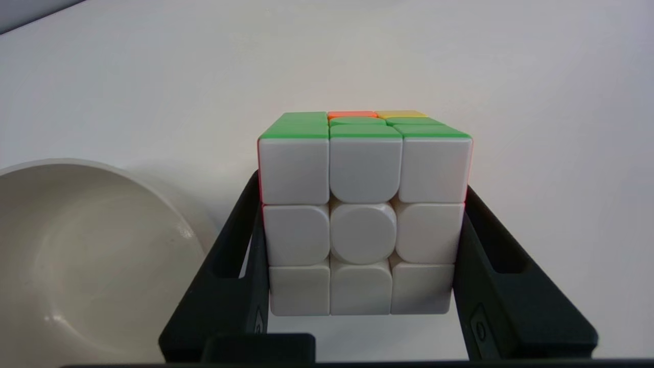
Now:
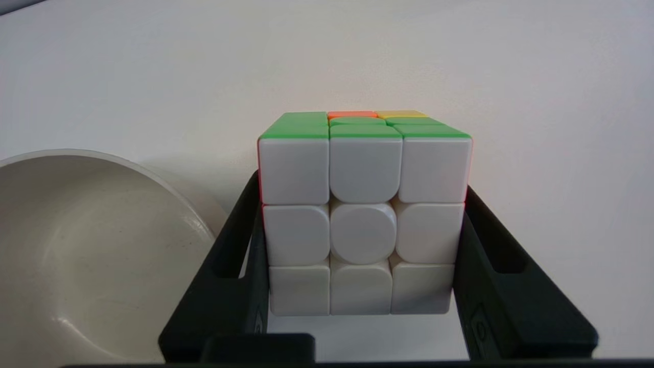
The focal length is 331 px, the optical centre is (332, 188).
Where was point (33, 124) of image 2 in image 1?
[17, 143]
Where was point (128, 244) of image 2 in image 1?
[117, 246]
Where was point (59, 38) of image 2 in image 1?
[36, 60]
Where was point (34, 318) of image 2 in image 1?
[33, 322]
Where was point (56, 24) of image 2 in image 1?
[33, 48]
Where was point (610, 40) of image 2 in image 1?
[544, 28]
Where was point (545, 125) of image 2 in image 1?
[493, 108]
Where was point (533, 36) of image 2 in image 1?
[475, 28]
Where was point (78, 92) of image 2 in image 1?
[59, 110]
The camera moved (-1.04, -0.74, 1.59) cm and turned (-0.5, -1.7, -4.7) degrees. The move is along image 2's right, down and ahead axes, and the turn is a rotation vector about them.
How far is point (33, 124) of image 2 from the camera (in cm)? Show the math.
In image 1: (17, 143)
Lens distortion: small
Without the rotation = (17, 143) rotated by (0.5, 1.7, 4.7) degrees = (39, 117)
Parallax in y = 117 − 124 = -7 px, too small to triangulate
Estimated depth ≈ 17.4 cm
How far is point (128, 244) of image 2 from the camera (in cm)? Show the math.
In image 1: (117, 246)
Lens distortion: small
Without the rotation = (117, 246) rotated by (0.5, 1.7, 4.7) degrees = (127, 225)
Parallax in y = 225 − 244 = -19 px
Pixels from centre = 225 − 188 = 37 px
Depth = (focal length × move down − pixels from centre × move ahead) ÷ parallax = (331 × (-0.74) − 37 × 1.59) ÷ (-19) = (-244.94 − 58.83) ÷ (-19) = -303.77 ÷ (-19) = 16.0 cm
